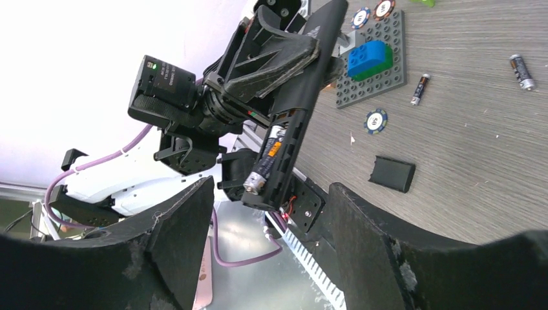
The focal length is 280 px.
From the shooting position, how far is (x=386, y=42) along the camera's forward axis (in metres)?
0.430

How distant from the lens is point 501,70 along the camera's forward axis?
0.999 feet

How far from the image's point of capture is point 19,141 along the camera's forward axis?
579 millimetres

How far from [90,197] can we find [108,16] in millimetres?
377

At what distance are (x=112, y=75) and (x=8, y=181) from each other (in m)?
0.320

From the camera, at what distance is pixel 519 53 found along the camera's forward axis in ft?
0.967

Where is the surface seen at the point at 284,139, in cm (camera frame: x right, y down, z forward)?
(0.5, -0.9, 16.2)

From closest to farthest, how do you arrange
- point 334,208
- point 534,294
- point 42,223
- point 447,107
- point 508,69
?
point 534,294
point 334,208
point 508,69
point 447,107
point 42,223

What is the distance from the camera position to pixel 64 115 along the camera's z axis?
59.5 centimetres

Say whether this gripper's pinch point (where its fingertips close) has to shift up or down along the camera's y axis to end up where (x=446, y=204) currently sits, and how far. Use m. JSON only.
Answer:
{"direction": "down", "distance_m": 0.039}

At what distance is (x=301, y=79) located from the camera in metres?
0.174

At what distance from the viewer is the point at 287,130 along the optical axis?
164mm

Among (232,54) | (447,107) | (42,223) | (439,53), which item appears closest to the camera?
(232,54)

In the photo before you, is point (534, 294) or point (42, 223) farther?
point (42, 223)

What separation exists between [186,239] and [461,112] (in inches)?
13.71

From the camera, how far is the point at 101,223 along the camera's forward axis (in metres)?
0.463

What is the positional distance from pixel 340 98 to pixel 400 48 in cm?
12.1

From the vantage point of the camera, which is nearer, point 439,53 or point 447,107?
point 447,107

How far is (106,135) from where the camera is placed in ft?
2.123

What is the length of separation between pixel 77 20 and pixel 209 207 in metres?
0.608

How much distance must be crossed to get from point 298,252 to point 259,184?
373 mm

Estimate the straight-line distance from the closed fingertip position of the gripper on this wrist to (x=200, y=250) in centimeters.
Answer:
4.7

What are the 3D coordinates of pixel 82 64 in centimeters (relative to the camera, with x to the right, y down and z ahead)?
(-40.0, -19.0, 57.2)

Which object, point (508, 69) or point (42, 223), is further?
point (42, 223)

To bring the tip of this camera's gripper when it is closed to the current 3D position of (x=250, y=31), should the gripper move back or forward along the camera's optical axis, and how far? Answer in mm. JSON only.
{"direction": "forward", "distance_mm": 92}

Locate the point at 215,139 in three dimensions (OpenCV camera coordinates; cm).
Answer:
(-7.5, -2.0, 34.8)

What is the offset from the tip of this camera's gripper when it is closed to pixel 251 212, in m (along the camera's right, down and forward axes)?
(-0.053, 0.117, 0.508)
